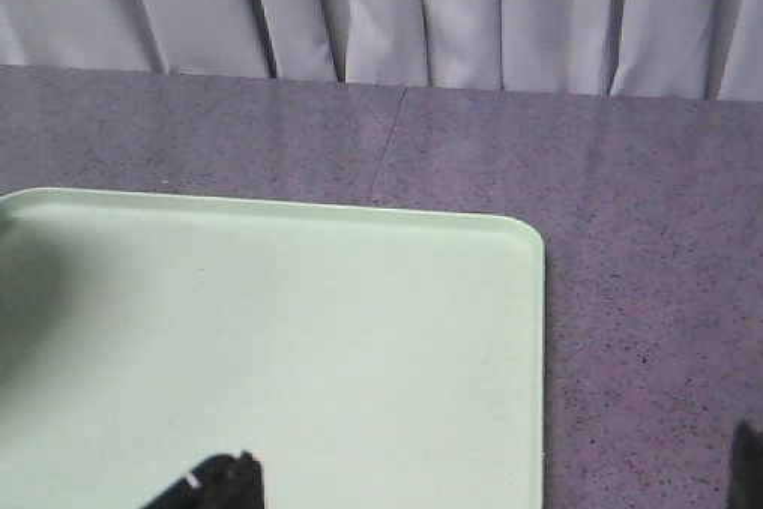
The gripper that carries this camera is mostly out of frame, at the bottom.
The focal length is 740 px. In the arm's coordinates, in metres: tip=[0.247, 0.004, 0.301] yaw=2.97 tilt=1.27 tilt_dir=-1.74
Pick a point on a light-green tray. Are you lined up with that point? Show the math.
Light-green tray: pixel (355, 346)
Where the gripper would land if lowered straight down: below the image
Gap right in the image ~ -0.076 m
Gap up in the image ~ 0.243 m
Image right, in the arm's axes = (cos(yaw), sin(yaw)) = (cos(2.97), sin(2.97)) = (-0.985, 0.171)
Image up, in the arm's axes = (-sin(yaw), cos(yaw)) = (-0.171, -0.985)
Move = gap right * image right + gap up * image up = -0.076 * (-0.985, 0.171) + 0.243 * (-0.171, -0.985) = (0.033, -0.252) m
Goal = tip + move = (0.247, 0.004) + (0.033, -0.252) = (0.280, -0.248) m
Length of the move = sqrt(0.033**2 + (-0.252)**2) = 0.254 m
Lined up (within 0.02 m)? 0.254 >= 0.02, so no
